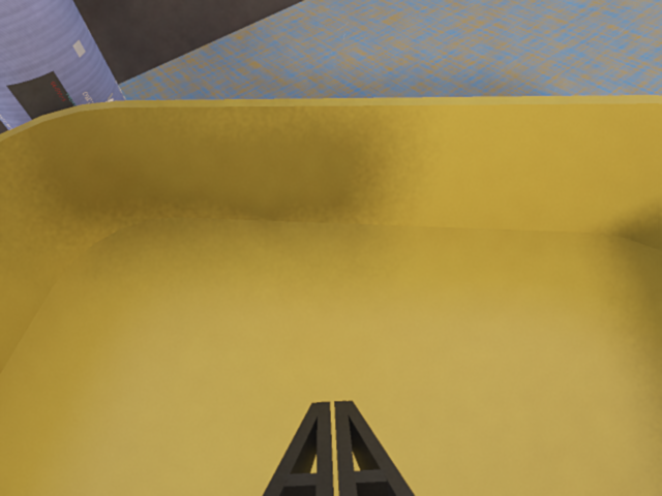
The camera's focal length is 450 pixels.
Of the spot at pixel (580, 404) and the spot at pixel (340, 7), the one nearer the lens is the spot at pixel (580, 404).
Of the spot at pixel (540, 10) and the can @ (49, 61), the one nearer the lens is the can @ (49, 61).
The actual distance between the spot at pixel (36, 412) and the can @ (49, 61) is close to 141 mm.
Comparing the spot at pixel (544, 463) and the spot at pixel (36, 412), the more distant object is the spot at pixel (36, 412).
From the viewpoint of this photo, the spot at pixel (204, 419) is 173 mm away.
The estimated depth of the spot at pixel (599, 144) from the camera is 168 mm.
